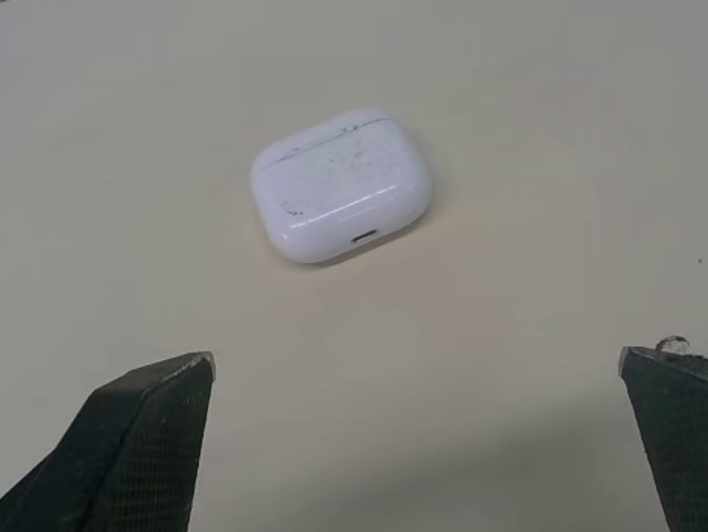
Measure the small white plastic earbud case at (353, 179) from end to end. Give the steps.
Actual size ≈ 4.9 cm
Edge pixels: (262, 217), (418, 153)
Apparent size = sqrt((418 - 262)^2 + (217 - 153)^2) = 169 px
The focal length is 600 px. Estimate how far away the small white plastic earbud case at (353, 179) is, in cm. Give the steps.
Distance = focal length * actual size / apparent size = 600 * 4.9 / 169 = 17.4 cm
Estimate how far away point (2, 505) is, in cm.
6.1
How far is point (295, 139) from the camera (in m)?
0.181
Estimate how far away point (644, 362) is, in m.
0.092
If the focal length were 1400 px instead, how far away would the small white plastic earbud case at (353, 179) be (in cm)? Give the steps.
Distance = focal length * actual size / apparent size = 1400 * 4.9 / 169 = 40.6 cm
